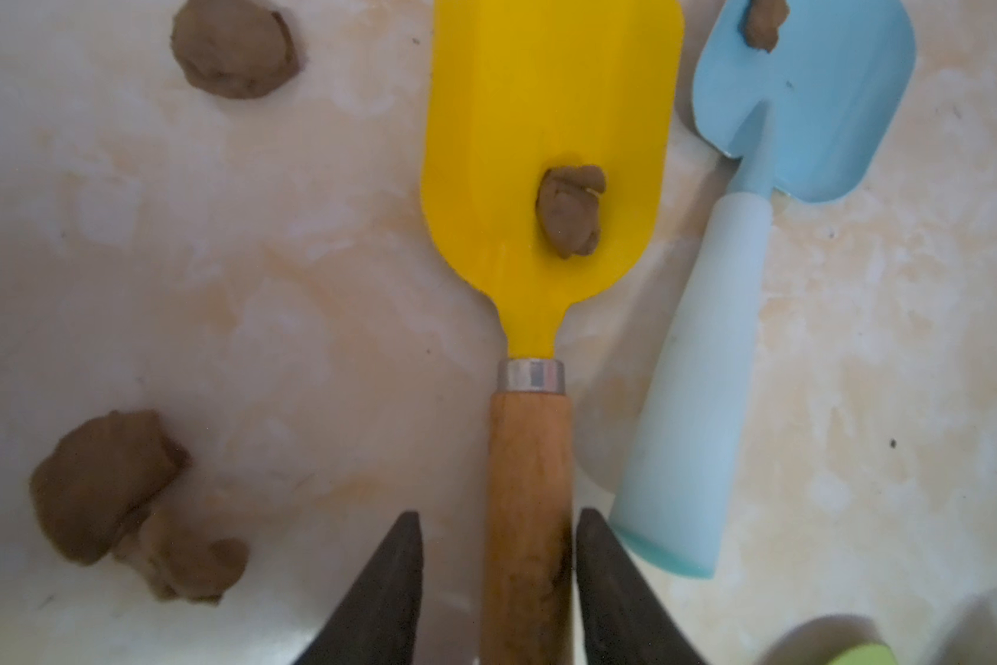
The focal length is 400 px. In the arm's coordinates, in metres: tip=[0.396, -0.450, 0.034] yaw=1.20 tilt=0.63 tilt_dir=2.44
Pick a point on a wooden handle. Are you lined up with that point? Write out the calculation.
Wooden handle: pixel (528, 447)
Spot straight below the gripper: (497, 532)
Gap right in the image: about 0.007 m
Gap up in the image: about 0.019 m
Image right, in the arm's axes = (cos(yaw), sin(yaw)) = (cos(1.20), sin(1.20)) = (0.362, 0.932)
Image up, in the arm's axes = (-sin(yaw), cos(yaw)) = (-0.932, 0.362)
Move = gap right * image right + gap up * image up = 0.007 * (0.362, 0.932) + 0.019 * (-0.932, 0.362) = (-0.015, 0.013) m
Target = tip + move = (0.396, -0.450) + (-0.015, 0.013) = (0.381, -0.437) m
Length of the move = sqrt((-0.015)^2 + 0.013^2) = 0.01985 m
Lined up (within 0.02 m)? 0.01985 < 0.02, so yes
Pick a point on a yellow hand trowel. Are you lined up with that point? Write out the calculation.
Yellow hand trowel: pixel (550, 110)
Spot straight below the gripper: (497, 532)
Gap right in the image: about 0.016 m
Gap up in the image: about 0.103 m
Image right, in the arm's axes = (cos(yaw), sin(yaw)) = (cos(1.20), sin(1.20)) = (0.362, 0.932)
Image up, in the arm's axes = (-sin(yaw), cos(yaw)) = (-0.932, 0.362)
Move = gap right * image right + gap up * image up = 0.016 * (0.362, 0.932) + 0.103 * (-0.932, 0.362) = (-0.090, 0.052) m
Target = tip + move = (0.396, -0.450) + (-0.090, 0.052) = (0.306, -0.398) m
Length of the move = sqrt((-0.090)^2 + 0.052^2) = 0.104 m
Lined up (within 0.02 m)? 0.104 >= 0.02, so no
